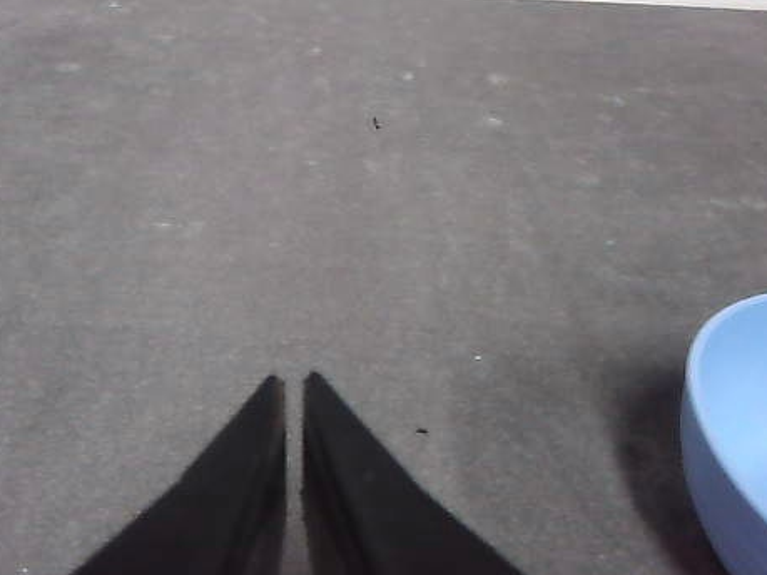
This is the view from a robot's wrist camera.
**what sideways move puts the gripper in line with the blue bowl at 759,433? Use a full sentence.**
The left-right offset of the blue bowl at 759,433 with respect to the end effector is 15.8 centimetres right.

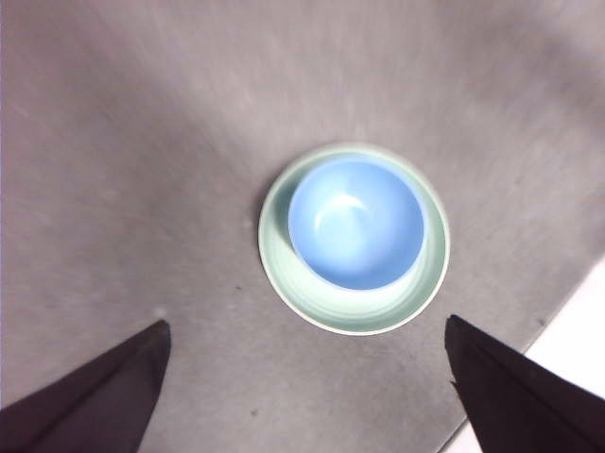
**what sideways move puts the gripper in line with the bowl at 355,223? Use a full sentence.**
The left-right offset of the bowl at 355,223 with respect to the end effector is 4.9 centimetres right.

